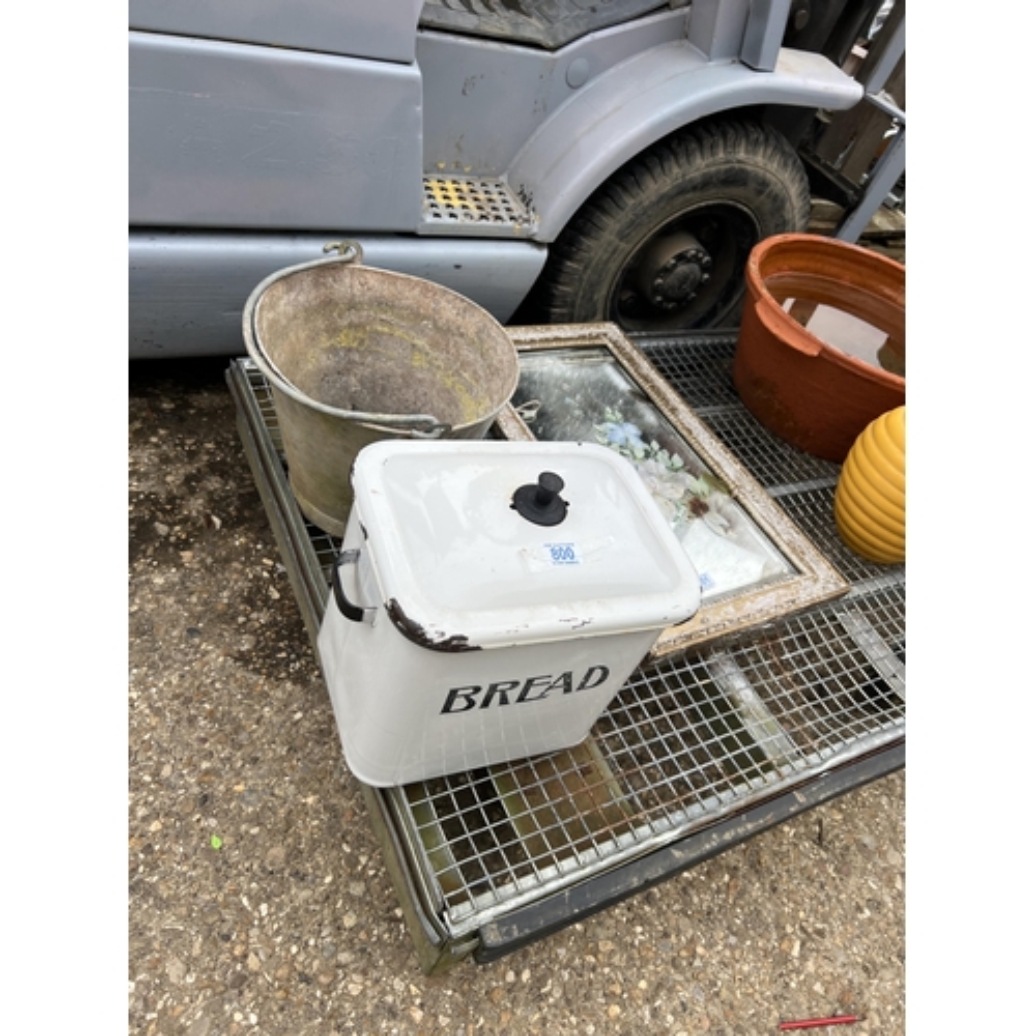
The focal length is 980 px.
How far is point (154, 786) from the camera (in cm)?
111.4
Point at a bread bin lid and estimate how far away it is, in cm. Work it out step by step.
Pixel: (519, 543)
Edge pixels: (357, 514), (697, 572)
Size in pixels = √((697 - 357)² + (572 - 514)²) = 345 px
Physical size ≈ 30.7 cm
Depth = focal length × physical size / size in pixels = 980 × 30.7 / 345 = 87.2 cm
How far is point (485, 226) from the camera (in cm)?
136.6
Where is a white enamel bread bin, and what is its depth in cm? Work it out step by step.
Pixel: (490, 601)
Edge pixels: (336, 717), (643, 485)
Size in pixels = √((643 - 336)² + (717 - 485)²) = 385 px
Physical size ≈ 35.0 cm
Depth = focal length × physical size / size in pixels = 980 × 35.0 / 385 = 89.1 cm
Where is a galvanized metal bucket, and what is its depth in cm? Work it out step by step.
Pixel: (369, 367)
Edge pixels: (268, 380), (514, 349)
Size in pixels = √((514 - 268)² + (380 - 349)²) = 248 px
Physical size ≈ 31.6 cm
Depth = focal length × physical size / size in pixels = 980 × 31.6 / 248 = 124.9 cm
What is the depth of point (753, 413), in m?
1.62
